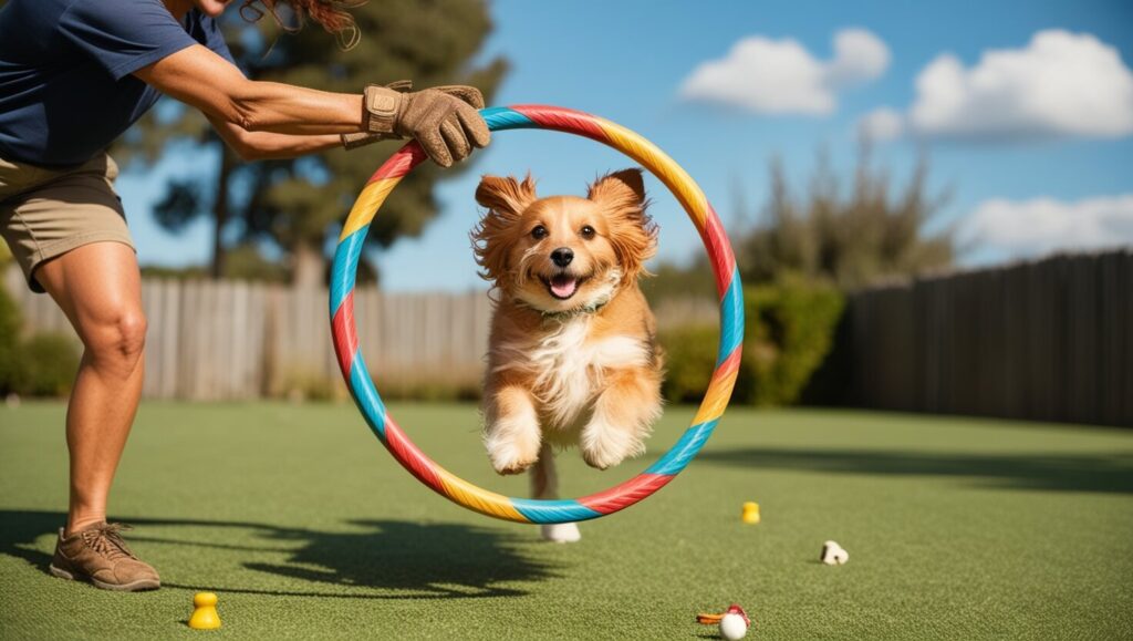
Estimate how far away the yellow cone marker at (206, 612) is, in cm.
293.9
